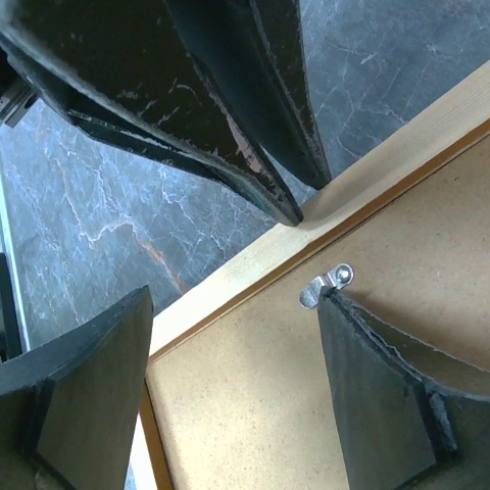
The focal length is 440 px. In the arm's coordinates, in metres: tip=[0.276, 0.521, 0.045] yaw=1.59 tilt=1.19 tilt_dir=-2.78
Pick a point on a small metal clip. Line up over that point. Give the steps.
Small metal clip: at (336, 278)
Where the gripper would land: (278, 299)
Offset right in the picture ~ 0.025 m
Offset up in the picture ~ 0.007 m
Picture right, in the arm's axes = (cos(yaw), sin(yaw)) = (cos(1.59), sin(1.59)) = (-0.019, 1.000)
Picture up, in the arm's axes = (-sin(yaw), cos(yaw)) = (-1.000, -0.019)
Move = offset right * picture right + offset up * picture up = 0.025 * (-0.019, 1.000) + 0.007 * (-1.000, -0.019) = (-0.007, 0.025) m
New position = tip + move = (0.276, 0.521) + (-0.007, 0.025) = (0.269, 0.546) m
Length of the move = sqrt((-0.007)**2 + 0.025**2) = 0.026 m
Lined up to begin with (within 0.02 m)? 0.026 >= 0.02, so no
